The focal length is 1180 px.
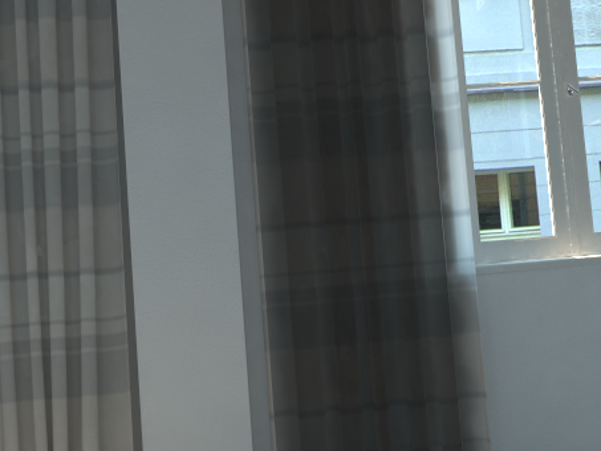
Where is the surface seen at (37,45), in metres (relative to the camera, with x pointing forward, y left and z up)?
(4.28, 0.94, 0.65)

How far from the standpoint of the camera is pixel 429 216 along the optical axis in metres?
4.20

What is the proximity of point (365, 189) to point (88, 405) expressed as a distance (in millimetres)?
1210

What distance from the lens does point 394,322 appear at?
4.30 metres

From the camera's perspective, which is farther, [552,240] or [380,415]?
[552,240]

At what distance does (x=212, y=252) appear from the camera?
4.19 m

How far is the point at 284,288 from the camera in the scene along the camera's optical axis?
4291mm

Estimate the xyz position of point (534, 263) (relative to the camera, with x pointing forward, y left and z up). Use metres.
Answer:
(4.33, -0.86, -0.14)

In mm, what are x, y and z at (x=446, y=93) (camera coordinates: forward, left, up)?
(4334, -543, 491)

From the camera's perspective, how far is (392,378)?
4.30 metres

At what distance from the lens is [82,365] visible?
4.16m

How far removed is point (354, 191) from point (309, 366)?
0.65m

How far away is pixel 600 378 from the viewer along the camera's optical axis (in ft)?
14.2

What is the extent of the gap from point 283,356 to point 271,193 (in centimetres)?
59

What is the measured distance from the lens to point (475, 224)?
4435 mm

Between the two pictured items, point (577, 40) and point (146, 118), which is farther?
point (577, 40)

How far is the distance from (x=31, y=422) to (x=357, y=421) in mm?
1130

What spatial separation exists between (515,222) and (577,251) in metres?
0.26

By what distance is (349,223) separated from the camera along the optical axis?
14.1ft

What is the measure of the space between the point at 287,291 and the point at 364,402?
0.48 meters

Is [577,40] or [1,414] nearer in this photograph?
[1,414]
